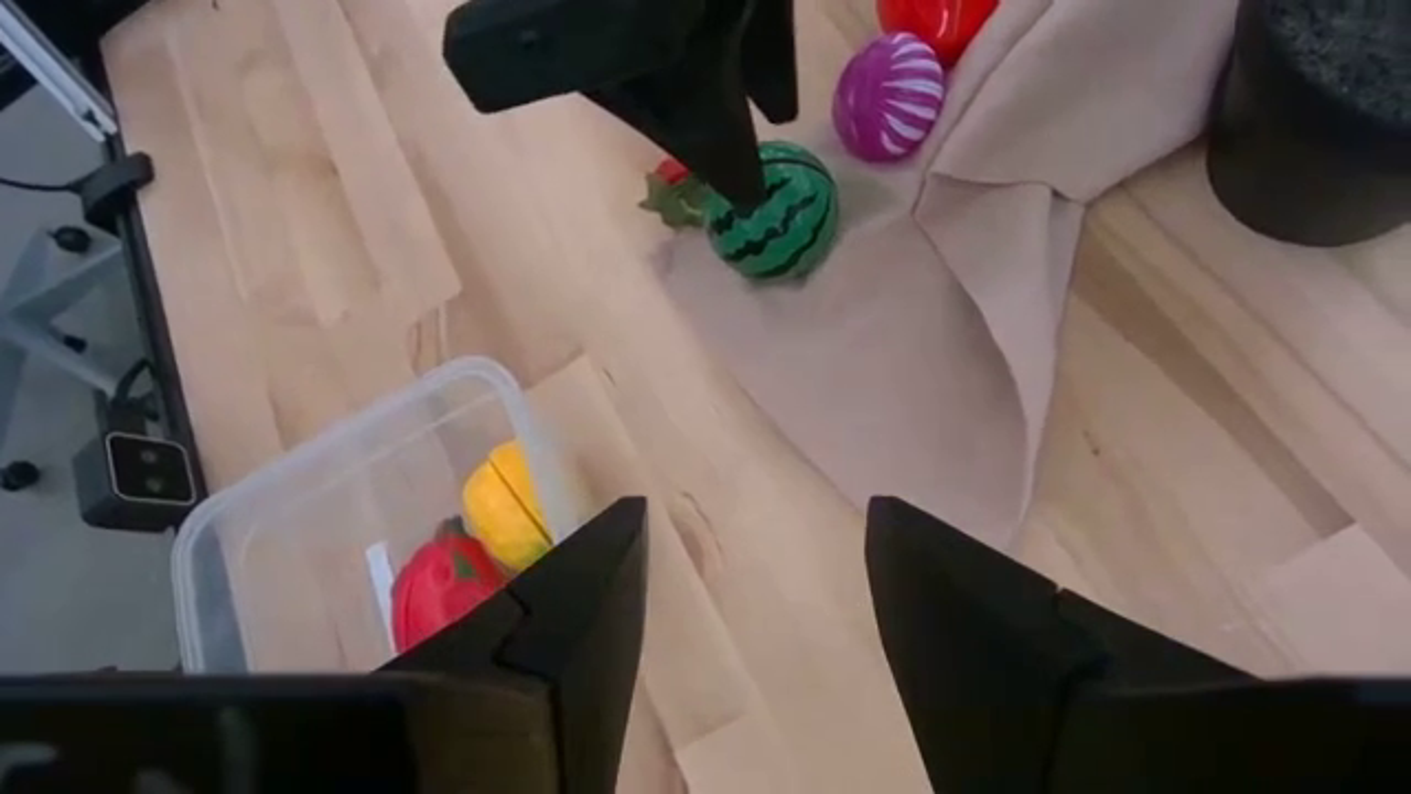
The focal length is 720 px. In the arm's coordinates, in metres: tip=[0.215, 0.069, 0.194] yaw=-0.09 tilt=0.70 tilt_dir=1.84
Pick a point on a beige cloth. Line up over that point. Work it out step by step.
Beige cloth: at (1037, 243)
Spot straight below the gripper: (867, 582)
Gap right in the picture ≈ 0.083 m
Gap up in the picture ≈ 0.142 m
Picture right, in the arm's axes = (cos(yaw), sin(yaw)) = (cos(-0.09), sin(-0.09)) = (0.996, -0.090)
Picture up, in the arm's axes = (-sin(yaw), cos(yaw)) = (0.090, 0.996)
Move = gap right × picture right + gap up × picture up = 0.083 × (0.996, -0.090) + 0.142 × (0.090, 0.996) = (0.095, 0.134) m
New position = tip + move = (0.215, 0.069) + (0.095, 0.134) = (0.310, 0.203) m
Length of the move = √(0.095² + 0.134²) = 0.164 m
Lined up to begin with (within 0.02 m)? 0.164 ≥ 0.02, so no
